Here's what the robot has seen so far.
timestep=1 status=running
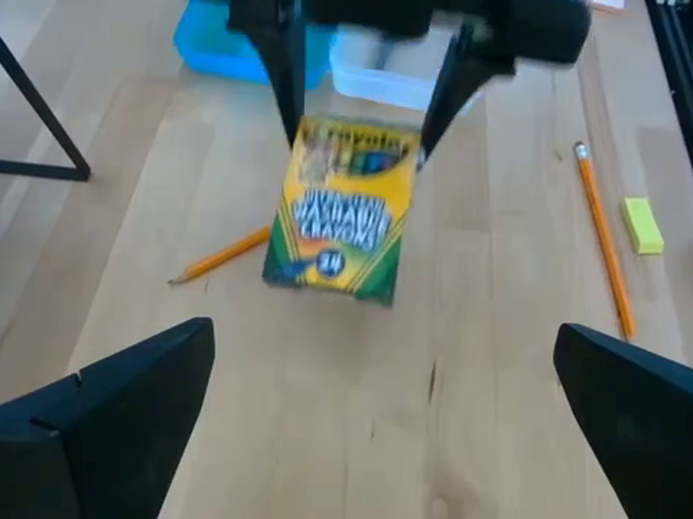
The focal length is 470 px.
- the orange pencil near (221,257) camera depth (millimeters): 339
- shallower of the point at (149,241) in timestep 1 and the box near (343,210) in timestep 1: box near (343,210) in timestep 1
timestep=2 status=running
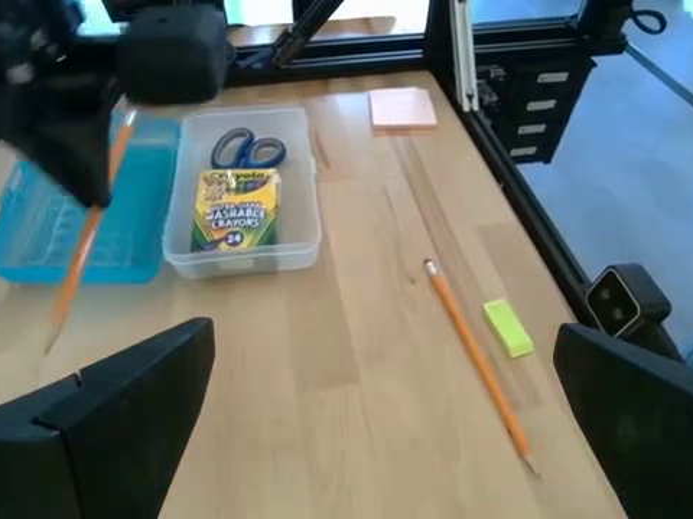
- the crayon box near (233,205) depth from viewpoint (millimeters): 412
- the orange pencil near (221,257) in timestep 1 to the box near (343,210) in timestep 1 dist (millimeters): 128
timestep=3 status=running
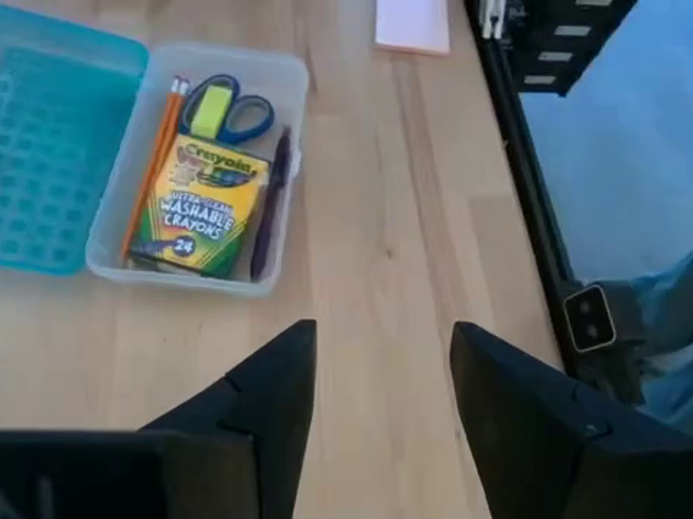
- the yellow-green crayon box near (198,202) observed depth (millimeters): 335
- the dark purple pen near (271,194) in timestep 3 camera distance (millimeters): 369
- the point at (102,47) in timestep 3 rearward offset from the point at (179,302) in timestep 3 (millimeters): 59
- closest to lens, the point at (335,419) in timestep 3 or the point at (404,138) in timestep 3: point at (335,419) in timestep 3
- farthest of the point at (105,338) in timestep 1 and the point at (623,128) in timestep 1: point at (623,128) in timestep 1
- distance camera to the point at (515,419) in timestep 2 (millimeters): 329
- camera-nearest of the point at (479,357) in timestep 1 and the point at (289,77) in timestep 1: point at (289,77) in timestep 1
